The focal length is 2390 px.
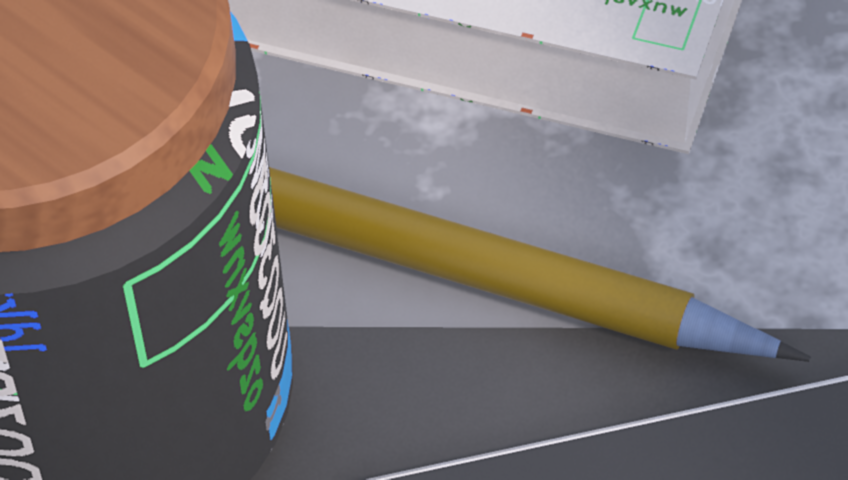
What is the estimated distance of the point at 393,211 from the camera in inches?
19.48

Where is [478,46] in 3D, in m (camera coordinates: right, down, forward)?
(0.012, -0.042, 0.516)

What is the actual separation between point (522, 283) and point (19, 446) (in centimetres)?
11.5

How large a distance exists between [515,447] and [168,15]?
0.396 feet

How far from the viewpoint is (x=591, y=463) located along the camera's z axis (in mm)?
460

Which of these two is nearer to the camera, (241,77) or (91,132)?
(91,132)

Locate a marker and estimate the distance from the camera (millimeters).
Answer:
(513, 269), 486 millimeters

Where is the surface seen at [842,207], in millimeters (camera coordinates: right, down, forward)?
(89, -7, 508)

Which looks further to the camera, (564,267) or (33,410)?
(564,267)

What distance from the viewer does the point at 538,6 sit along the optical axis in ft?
1.677

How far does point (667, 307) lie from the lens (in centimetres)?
47.8

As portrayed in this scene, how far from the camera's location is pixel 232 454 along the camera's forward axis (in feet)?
1.478

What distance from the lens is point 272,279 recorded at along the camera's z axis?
439 mm

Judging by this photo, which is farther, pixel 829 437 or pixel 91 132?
pixel 829 437

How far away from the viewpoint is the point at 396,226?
493mm

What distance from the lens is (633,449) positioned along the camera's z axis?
0.462m

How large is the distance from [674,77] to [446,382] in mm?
82

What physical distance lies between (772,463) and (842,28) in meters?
0.124
